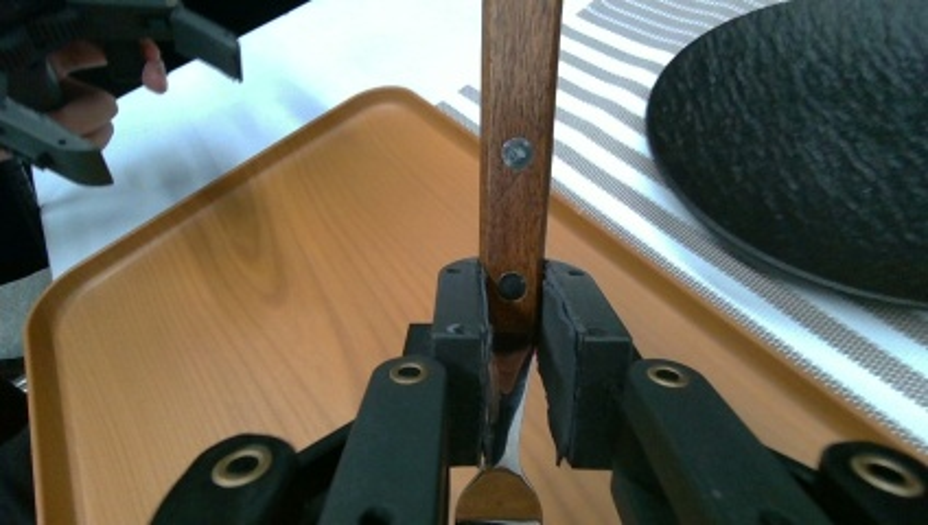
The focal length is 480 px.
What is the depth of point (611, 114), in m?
0.29
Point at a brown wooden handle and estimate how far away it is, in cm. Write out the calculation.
Position in the image: (526, 154)
Opposite edges: (483, 168), (550, 171)
Apparent size = sqrt((550 - 483)^2 + (171 - 168)^2) = 67 px
Physical size ≈ 1.2 cm
Depth = focal length * physical size / apparent size = 480 * 1.2 / 67 = 8.6 cm
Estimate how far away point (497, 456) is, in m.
0.09
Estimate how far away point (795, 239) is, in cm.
19.7
